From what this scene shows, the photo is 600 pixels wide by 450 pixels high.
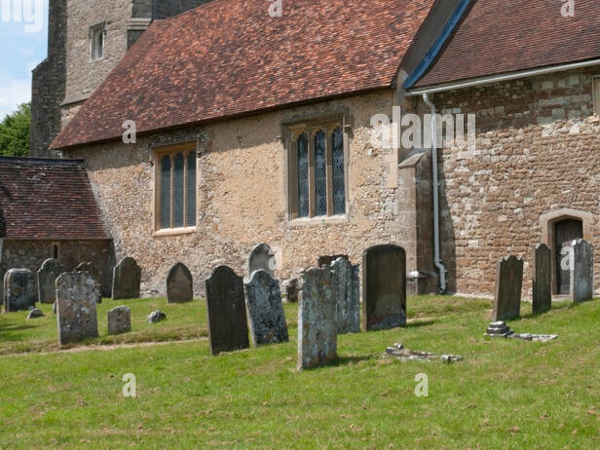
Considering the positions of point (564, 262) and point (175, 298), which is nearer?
point (564, 262)

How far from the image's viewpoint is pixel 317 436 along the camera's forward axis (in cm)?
758

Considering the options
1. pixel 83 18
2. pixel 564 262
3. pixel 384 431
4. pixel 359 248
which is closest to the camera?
pixel 384 431

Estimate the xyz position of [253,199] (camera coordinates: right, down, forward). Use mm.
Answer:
(-1088, -631, 22253)

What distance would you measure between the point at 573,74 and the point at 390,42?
15.6 feet

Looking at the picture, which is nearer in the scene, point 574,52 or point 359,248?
point 574,52

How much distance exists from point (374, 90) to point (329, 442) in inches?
505

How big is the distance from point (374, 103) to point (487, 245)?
13.2 ft

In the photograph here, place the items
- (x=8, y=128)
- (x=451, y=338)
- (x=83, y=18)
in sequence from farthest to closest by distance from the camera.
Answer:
(x=8, y=128)
(x=83, y=18)
(x=451, y=338)

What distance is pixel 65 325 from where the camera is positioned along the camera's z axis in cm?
1529

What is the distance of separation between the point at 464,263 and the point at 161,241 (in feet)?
31.1

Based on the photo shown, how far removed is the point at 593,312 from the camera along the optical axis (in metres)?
13.3

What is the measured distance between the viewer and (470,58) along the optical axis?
18645 millimetres

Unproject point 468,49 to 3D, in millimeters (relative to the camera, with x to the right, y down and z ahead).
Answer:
(3602, -3785, 19115)

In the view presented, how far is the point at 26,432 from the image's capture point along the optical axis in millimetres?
8684

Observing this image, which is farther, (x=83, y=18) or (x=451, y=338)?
(x=83, y=18)

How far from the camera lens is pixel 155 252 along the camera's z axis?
25.1 m

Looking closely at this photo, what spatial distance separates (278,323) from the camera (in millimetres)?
13106

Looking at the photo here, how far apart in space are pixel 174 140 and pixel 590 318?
14263mm

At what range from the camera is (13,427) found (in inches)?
355

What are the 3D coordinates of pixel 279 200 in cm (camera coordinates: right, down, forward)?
(-47, -59, 2157)

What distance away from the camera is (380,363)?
35.2 ft

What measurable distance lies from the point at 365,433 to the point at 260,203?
48.5 feet
